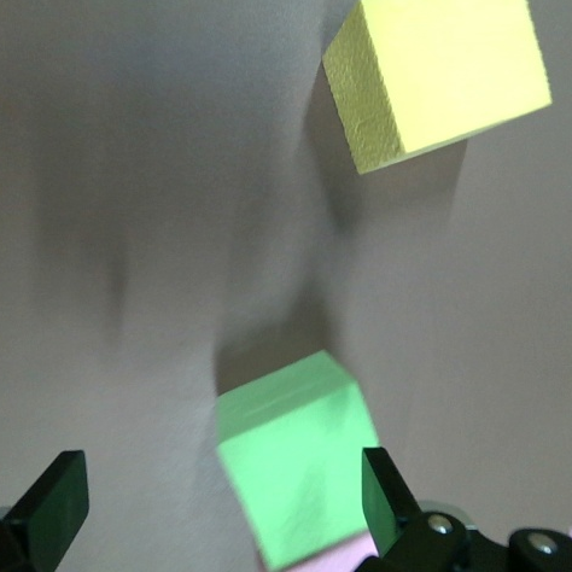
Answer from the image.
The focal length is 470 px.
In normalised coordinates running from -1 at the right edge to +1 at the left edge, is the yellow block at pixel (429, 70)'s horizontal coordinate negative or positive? Negative
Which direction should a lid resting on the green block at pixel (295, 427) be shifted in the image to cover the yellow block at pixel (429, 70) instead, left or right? Right
